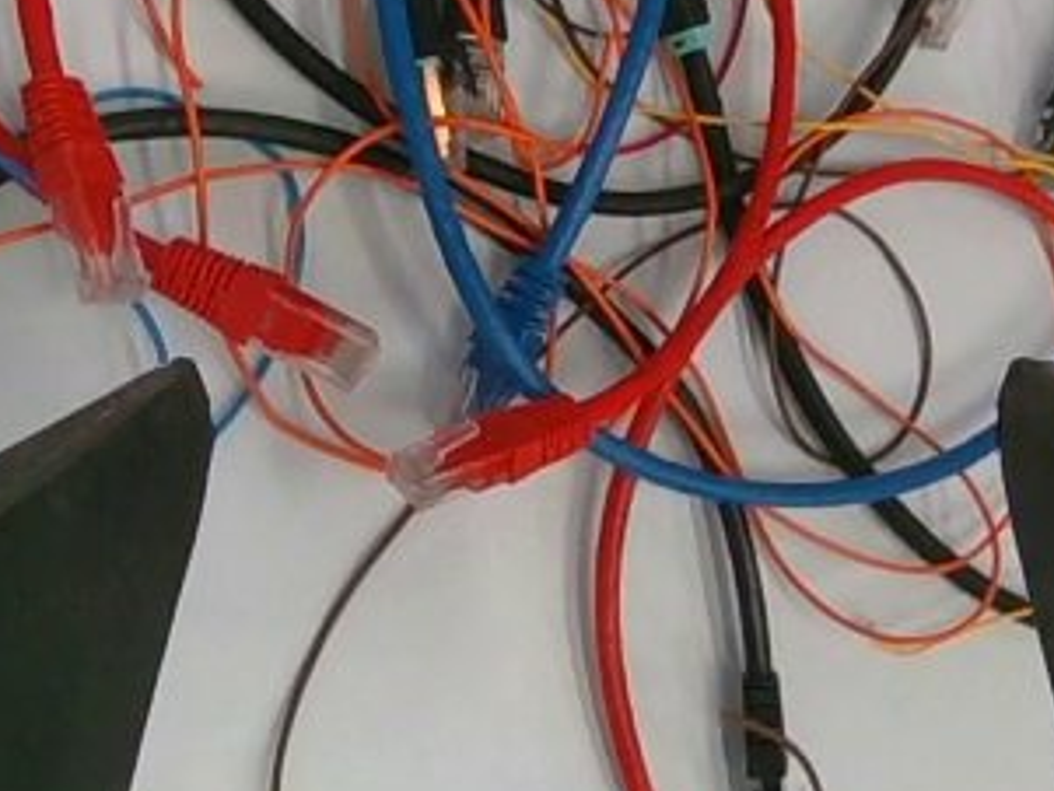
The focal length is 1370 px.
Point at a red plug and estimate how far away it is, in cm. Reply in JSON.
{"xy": [68, 155], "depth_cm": 24.2}
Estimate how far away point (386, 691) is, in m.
0.285
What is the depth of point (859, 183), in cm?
33.7
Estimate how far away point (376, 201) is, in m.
0.297
